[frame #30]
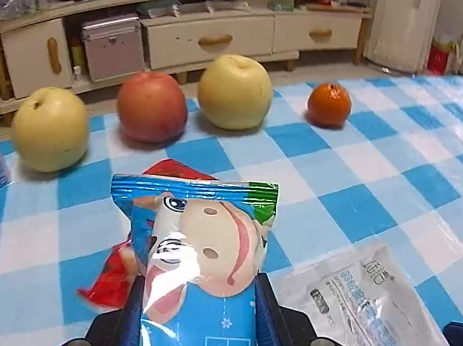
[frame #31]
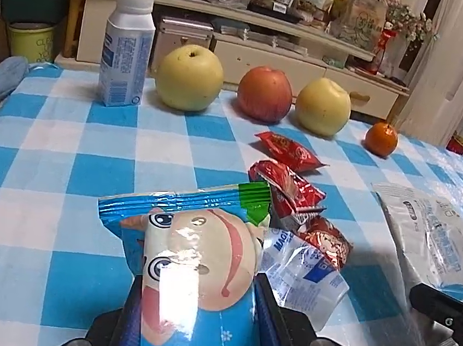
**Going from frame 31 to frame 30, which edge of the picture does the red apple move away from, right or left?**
right

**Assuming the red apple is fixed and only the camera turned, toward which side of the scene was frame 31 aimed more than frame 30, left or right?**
left

